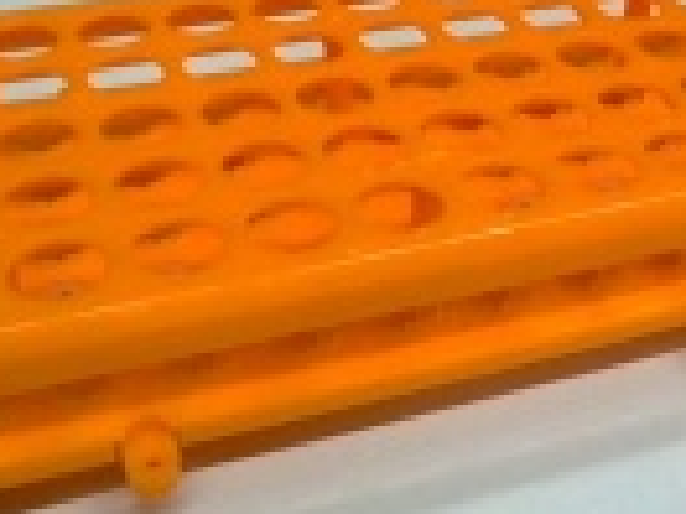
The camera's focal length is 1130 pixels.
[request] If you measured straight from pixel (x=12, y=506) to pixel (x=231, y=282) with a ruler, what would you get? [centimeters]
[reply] 6.6 centimeters
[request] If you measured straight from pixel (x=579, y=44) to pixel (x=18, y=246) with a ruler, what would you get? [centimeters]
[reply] 14.8 centimeters
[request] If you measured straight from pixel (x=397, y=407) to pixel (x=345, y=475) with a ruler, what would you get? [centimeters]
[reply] 2.1 centimeters
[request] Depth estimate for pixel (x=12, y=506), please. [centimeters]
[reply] 23.5 centimeters
